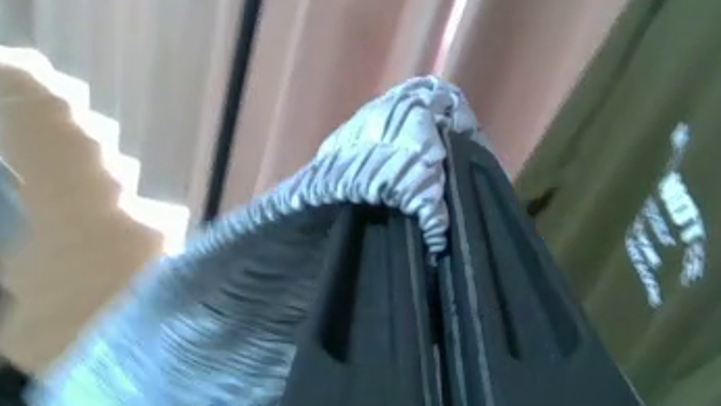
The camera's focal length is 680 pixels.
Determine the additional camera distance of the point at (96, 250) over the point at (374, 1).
Approximately 573 millimeters.

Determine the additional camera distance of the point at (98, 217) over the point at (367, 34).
Approximately 601 millimeters.

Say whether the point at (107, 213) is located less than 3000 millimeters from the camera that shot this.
Yes.

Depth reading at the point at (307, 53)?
Around 819 millimeters.

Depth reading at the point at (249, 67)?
Approximately 904 millimeters.

